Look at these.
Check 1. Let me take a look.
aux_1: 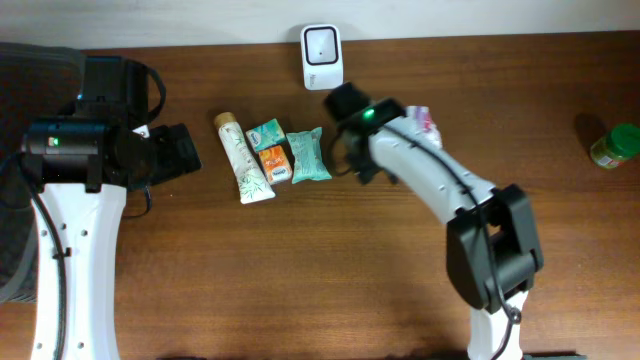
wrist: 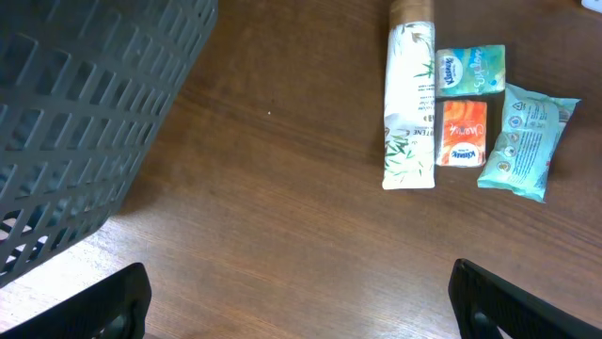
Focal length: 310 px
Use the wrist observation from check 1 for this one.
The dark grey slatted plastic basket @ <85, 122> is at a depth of 223 mm.
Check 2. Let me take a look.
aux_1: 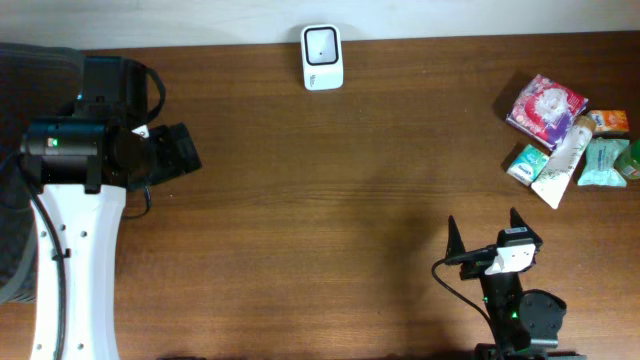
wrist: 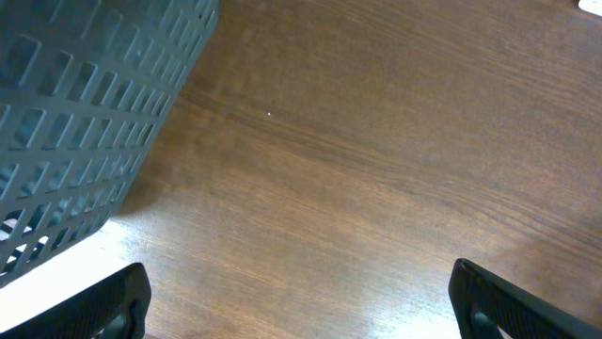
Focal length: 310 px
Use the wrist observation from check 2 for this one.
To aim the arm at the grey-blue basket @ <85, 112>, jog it 154 mm to the left and 14 mm up.
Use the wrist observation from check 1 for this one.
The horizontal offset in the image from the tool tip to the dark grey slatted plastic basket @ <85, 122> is 160 mm to the left.
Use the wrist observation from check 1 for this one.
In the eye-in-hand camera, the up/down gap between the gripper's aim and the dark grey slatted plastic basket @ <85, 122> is 5 mm up.
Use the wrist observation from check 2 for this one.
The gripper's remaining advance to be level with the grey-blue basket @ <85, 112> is 140 mm.
